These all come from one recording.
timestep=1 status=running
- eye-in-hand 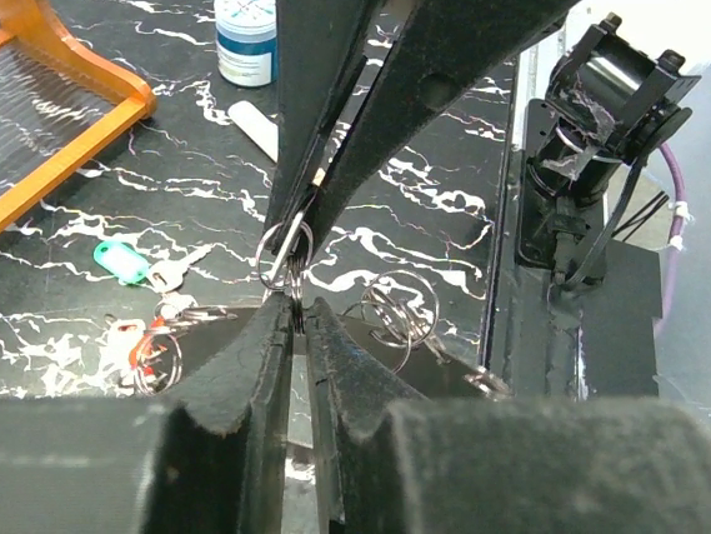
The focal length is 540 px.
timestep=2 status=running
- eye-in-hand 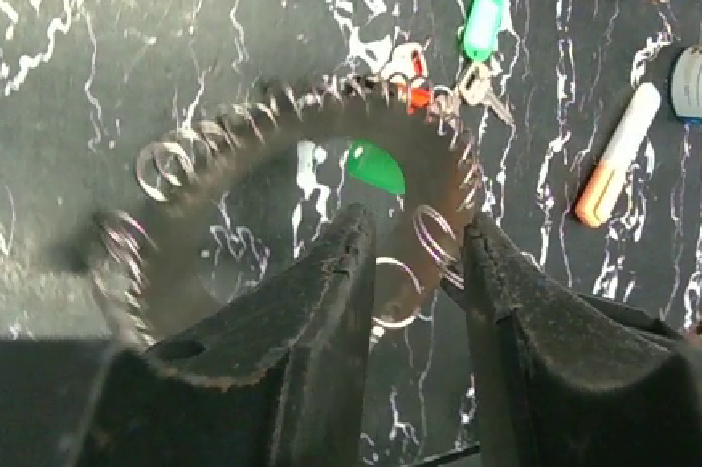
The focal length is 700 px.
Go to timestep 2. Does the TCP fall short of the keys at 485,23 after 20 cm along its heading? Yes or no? Yes
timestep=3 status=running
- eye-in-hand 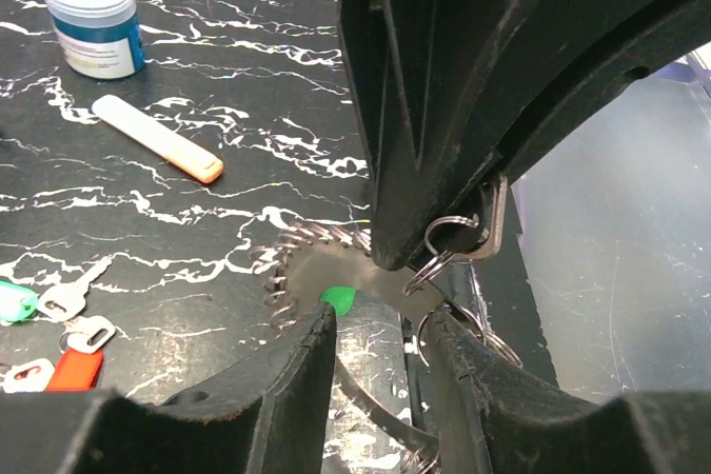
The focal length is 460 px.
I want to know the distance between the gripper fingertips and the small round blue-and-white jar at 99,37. The small round blue-and-white jar at 99,37 is located 37.8 cm from the end effector's fingertips.
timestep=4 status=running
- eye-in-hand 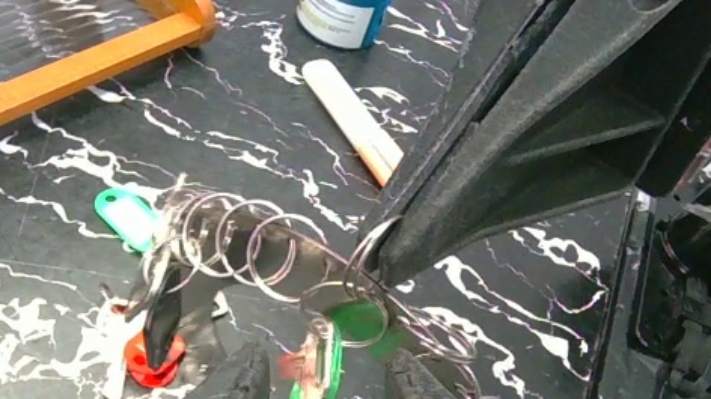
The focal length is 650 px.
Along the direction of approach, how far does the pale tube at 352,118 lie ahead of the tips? Measured along the approach axis, the fingertips are short of the pale tube at 352,118 by 27.3 cm.
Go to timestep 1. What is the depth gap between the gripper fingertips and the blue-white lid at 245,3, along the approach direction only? The remaining forward travel before the fingers are even with the blue-white lid at 245,3 is 39.3 cm.
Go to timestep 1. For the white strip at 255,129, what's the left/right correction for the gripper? To be in line with the white strip at 255,129, the fingertips should slide 4.3 cm to the left.
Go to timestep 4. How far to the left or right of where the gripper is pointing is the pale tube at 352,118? To be in line with the pale tube at 352,118, the fingertips should slide 1.4 cm to the right.
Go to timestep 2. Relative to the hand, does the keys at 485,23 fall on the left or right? The keys at 485,23 is positioned to the gripper's right.
